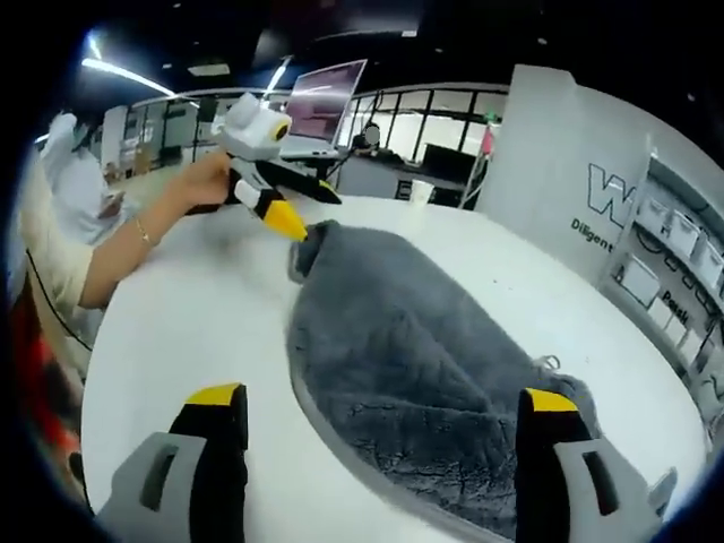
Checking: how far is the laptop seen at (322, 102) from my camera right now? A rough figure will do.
47 centimetres.
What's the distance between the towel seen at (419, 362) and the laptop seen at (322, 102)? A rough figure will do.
61 centimetres.
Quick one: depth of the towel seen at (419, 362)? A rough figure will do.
19 centimetres.
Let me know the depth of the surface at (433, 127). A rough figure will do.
360 centimetres.
